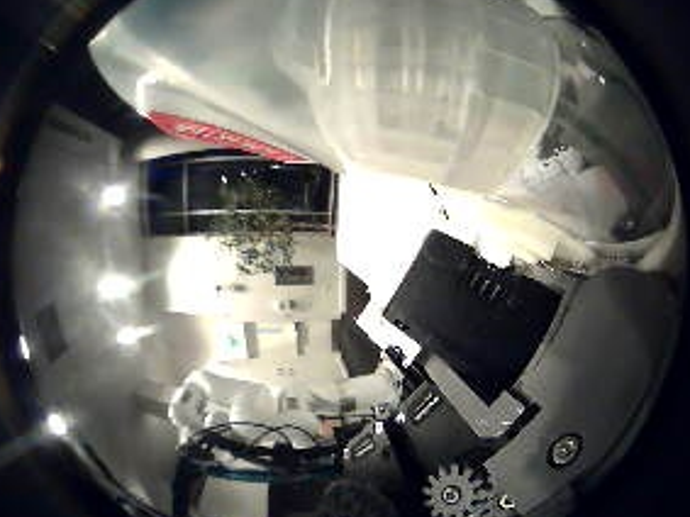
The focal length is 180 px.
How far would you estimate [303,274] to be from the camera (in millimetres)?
3334

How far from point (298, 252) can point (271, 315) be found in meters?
1.30

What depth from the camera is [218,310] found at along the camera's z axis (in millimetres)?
3015

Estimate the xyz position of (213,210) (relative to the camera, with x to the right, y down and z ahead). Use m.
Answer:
(-2.410, -0.861, 2.929)

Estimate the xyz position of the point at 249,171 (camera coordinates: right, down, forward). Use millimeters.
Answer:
(-1735, -1570, 2992)

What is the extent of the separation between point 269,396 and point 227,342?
3703mm

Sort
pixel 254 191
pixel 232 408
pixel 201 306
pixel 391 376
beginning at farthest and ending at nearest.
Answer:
pixel 201 306 → pixel 254 191 → pixel 391 376 → pixel 232 408

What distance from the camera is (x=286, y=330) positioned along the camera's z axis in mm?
3489

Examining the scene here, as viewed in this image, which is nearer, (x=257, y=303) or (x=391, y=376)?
(x=391, y=376)

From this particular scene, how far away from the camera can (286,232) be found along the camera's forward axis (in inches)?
92.83

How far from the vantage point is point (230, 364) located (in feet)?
10.45

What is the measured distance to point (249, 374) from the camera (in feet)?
10.89

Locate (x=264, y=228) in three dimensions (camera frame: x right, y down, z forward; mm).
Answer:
(-1027, -387, 2264)

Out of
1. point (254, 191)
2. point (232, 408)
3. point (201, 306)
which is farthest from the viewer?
point (201, 306)

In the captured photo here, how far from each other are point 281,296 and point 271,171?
90.74 inches

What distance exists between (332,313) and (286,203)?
2285mm

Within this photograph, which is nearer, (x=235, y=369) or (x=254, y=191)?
(x=254, y=191)

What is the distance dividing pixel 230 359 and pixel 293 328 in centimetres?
154.9

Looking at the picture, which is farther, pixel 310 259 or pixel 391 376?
pixel 310 259

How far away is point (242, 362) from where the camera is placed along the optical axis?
10.748 ft

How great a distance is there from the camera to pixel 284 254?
93.50 inches

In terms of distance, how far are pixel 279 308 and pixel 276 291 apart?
327 mm

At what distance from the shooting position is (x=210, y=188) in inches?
111.28
